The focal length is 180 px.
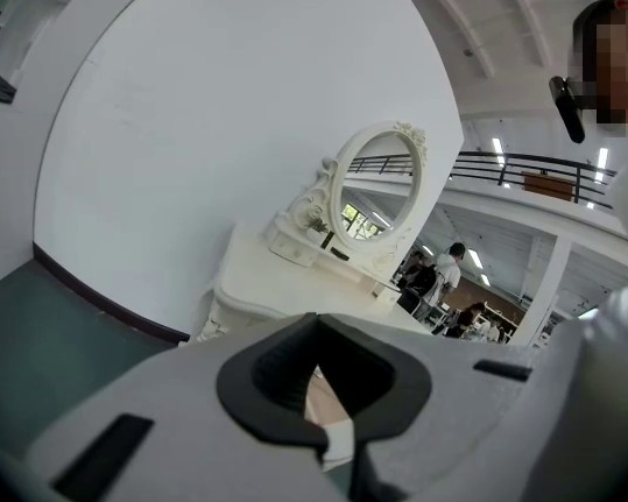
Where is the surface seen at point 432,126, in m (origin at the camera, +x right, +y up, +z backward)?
(0.705, 0.715, -0.752)

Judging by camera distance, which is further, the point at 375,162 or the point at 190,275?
the point at 375,162

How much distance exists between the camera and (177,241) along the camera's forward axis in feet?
1.909

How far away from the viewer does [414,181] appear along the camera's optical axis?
83.5 centimetres

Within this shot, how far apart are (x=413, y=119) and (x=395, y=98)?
0.156 meters

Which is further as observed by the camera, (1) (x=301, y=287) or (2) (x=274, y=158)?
(2) (x=274, y=158)

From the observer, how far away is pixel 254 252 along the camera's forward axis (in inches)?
20.17

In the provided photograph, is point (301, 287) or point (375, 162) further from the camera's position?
point (375, 162)

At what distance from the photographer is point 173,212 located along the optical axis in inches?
21.05

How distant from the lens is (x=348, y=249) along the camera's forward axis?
0.824 meters

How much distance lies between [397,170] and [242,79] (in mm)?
803

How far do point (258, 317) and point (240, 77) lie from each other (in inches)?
29.56

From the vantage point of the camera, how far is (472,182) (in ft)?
7.775

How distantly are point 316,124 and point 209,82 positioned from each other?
0.431m

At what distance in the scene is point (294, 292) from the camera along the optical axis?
1.428 feet

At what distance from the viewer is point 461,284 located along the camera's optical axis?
5026 mm

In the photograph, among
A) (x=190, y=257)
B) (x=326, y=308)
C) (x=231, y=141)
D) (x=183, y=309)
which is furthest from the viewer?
(x=183, y=309)

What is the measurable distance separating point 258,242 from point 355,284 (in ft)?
1.730

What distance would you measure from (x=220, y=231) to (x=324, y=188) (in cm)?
44.2

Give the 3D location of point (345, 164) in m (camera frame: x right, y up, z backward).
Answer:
(0.128, 0.347, -0.646)

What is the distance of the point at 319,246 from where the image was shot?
660 millimetres

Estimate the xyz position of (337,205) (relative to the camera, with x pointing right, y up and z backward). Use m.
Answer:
(0.097, 0.188, -0.702)

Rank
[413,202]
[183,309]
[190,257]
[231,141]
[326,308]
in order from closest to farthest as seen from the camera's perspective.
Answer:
[326,308] < [231,141] < [190,257] < [183,309] < [413,202]
